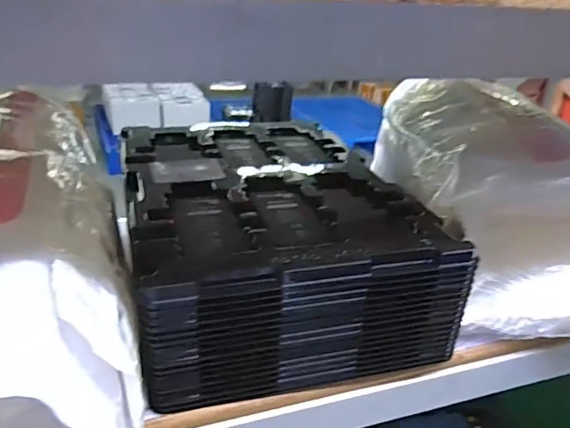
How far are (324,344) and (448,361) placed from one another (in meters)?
0.118

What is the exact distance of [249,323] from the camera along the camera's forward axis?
0.326 meters

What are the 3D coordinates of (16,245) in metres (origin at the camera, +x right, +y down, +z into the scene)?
(-0.137, 0.017, 0.263)

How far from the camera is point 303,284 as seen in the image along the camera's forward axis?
12.80 inches

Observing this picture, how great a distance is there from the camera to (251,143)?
1.821ft

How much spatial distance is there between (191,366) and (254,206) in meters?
0.138

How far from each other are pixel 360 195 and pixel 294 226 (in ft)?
0.379

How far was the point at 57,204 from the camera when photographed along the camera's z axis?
30.6cm

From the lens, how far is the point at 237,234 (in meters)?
0.363

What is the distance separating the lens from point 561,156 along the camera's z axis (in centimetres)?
44.7

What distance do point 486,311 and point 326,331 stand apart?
0.152 meters

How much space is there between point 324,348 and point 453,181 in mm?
192

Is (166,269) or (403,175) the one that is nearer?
(166,269)

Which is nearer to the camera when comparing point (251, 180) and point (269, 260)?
point (269, 260)

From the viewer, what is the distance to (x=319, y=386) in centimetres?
36.5

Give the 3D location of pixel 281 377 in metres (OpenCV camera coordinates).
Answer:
(-0.002, 0.115, 0.352)

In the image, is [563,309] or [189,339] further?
[563,309]

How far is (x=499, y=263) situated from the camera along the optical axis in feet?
1.443

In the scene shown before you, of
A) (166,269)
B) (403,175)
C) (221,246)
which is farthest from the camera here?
(403,175)

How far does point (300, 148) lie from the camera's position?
547mm

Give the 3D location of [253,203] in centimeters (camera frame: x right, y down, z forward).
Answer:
(-2.5, -0.7, 41.3)

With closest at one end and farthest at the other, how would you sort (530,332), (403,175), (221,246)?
1. (221,246)
2. (530,332)
3. (403,175)

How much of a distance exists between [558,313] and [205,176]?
0.318 metres
